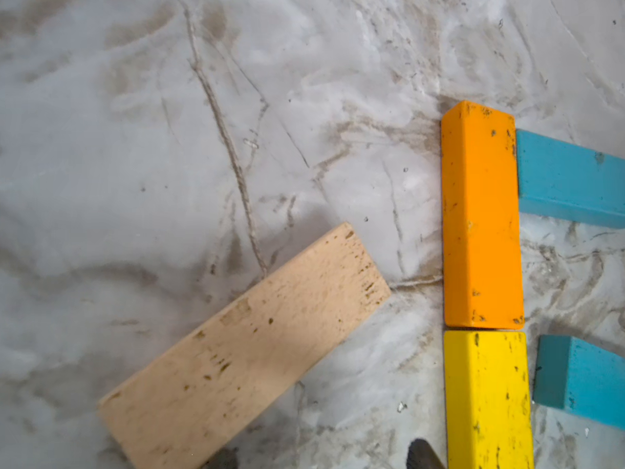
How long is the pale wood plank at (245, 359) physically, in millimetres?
Approximately 88 mm

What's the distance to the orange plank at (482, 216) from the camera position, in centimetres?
Approximately 13.8 cm

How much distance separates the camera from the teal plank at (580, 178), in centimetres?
Approximately 16.0 cm

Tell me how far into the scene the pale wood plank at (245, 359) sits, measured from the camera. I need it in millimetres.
Approximately 101 mm

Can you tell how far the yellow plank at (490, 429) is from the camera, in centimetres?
Approximately 12.6 cm

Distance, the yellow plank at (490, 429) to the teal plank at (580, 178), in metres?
Approximately 0.116 m

